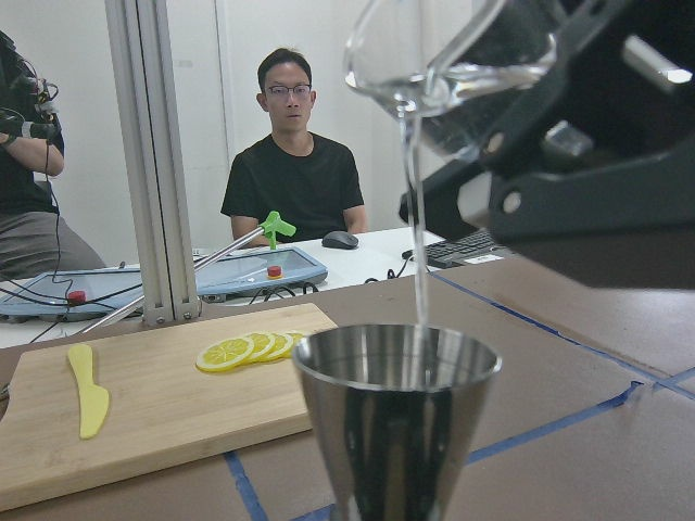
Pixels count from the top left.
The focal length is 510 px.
(1) Which is the more distant of the silver metal jigger at (396, 418) and the spot at (28, 225)?
Solution: the spot at (28, 225)
(2) Which is the more distant of the spot at (342, 306) and the spot at (159, 444)?
Solution: the spot at (342, 306)
(3) Which is the more distant of the spot at (378, 330) and the spot at (39, 27)?
Solution: the spot at (39, 27)
(4) Which is the more distant of the spot at (306, 111) and the spot at (478, 355)?
Solution: the spot at (306, 111)
(5) If you measured straight from the spot at (378, 330) to the silver metal jigger at (396, 418) with a ruler, what would you get, in cm?
Solution: 4.5 cm
(6) Please compute the straight-line distance between the spot at (39, 27) and the spot at (28, 225). [cm]
Solution: 116.6 cm
